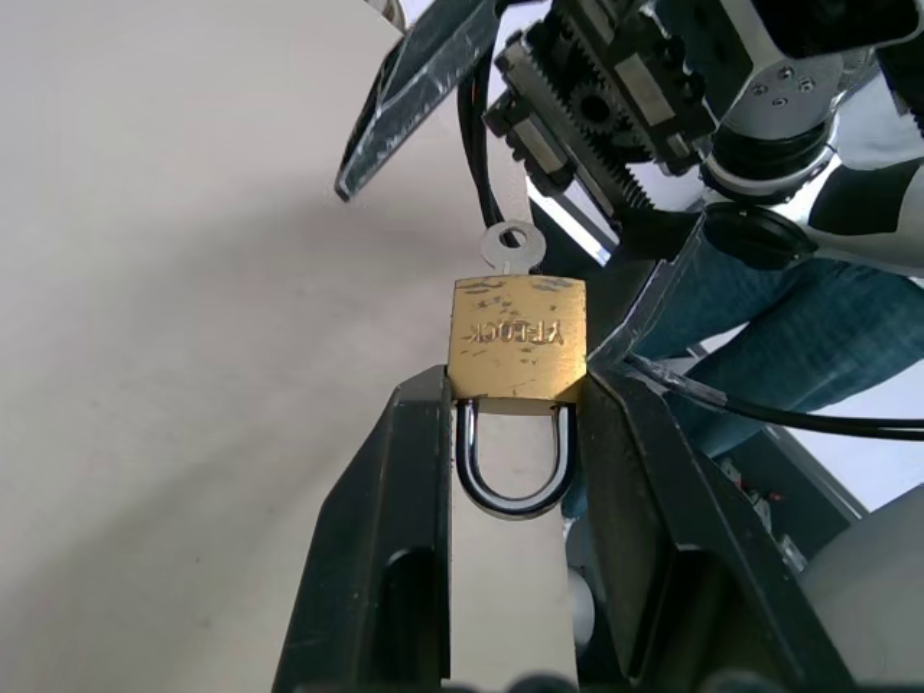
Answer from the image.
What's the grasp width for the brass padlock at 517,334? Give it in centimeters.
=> 2.3 cm or so.
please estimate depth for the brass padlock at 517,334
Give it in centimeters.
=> Estimated at 9.7 cm.
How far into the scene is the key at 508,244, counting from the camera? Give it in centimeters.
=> 11.5 cm or so.
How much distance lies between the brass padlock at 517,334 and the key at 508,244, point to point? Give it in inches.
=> Straight line: 1.0 in.
